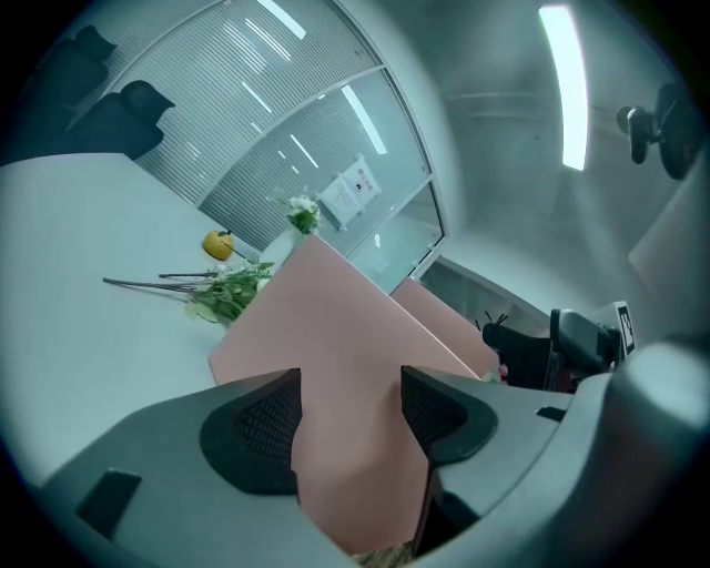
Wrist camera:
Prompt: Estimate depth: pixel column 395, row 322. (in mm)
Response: Its depth is about 119 mm.

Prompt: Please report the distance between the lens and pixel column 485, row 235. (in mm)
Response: Pixel column 485, row 235 sits about 2005 mm away.

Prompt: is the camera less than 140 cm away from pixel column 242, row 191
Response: yes

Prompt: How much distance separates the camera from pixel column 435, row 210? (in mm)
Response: 1898 mm from the camera.

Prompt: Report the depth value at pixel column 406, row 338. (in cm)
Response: Estimated at 11.4 cm.

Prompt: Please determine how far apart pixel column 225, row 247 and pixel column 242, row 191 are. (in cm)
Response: I get 69.6 cm.

